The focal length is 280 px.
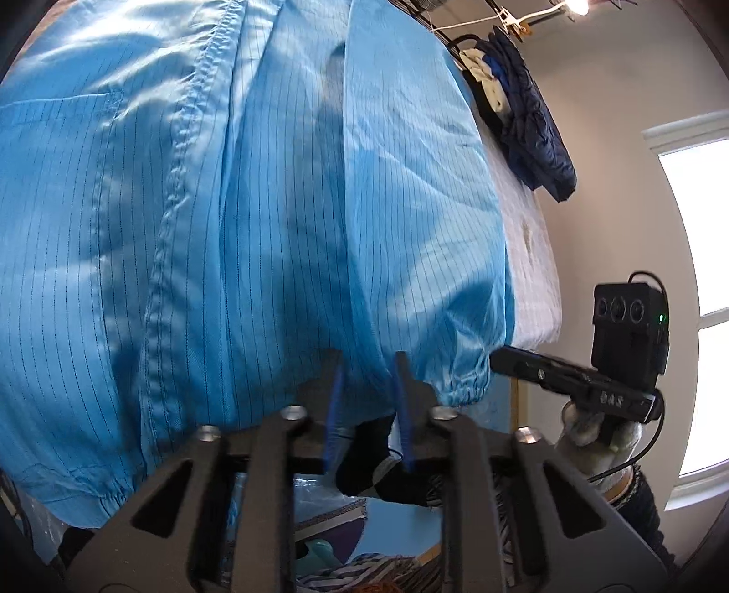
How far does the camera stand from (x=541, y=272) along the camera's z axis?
17.38 inches

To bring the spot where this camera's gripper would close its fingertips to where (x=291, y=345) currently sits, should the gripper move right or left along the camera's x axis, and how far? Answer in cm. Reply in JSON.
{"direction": "left", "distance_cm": 3.1}

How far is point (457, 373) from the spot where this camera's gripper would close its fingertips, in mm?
66

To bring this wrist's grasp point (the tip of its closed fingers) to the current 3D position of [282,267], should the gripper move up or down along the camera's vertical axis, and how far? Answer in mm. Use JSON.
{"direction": "up", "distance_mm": 43}

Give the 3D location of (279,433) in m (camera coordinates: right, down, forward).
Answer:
(-0.024, 0.041, 0.068)

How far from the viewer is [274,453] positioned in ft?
0.198

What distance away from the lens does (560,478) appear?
0.047 metres

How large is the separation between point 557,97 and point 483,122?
1.136 m

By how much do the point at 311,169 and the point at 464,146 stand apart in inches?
8.13

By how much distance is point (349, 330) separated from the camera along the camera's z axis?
0.136m

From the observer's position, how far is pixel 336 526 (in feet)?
1.304

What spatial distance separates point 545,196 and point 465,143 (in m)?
1.085

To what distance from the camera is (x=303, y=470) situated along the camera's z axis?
0.063m

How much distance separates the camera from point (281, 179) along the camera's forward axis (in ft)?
0.400

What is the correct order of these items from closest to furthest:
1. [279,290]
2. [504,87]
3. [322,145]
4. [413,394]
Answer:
[413,394] → [279,290] → [322,145] → [504,87]

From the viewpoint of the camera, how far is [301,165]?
13.1cm

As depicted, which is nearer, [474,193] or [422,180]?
[422,180]

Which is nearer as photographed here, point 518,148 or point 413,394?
point 413,394

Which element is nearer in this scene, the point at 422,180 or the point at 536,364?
the point at 536,364

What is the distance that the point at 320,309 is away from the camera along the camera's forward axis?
0.125m

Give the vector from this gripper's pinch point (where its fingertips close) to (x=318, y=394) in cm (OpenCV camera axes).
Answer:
(-1.6, 0.1, -4.3)

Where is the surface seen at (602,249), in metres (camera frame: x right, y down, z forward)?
(0.974, -0.155, 0.837)

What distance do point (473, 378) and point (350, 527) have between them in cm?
51.5

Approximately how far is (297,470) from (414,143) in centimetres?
24.1

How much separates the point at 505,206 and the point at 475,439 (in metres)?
0.376

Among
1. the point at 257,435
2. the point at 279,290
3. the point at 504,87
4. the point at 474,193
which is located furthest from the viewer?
the point at 504,87

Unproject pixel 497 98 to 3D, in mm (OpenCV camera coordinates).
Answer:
(242, -345, 384)
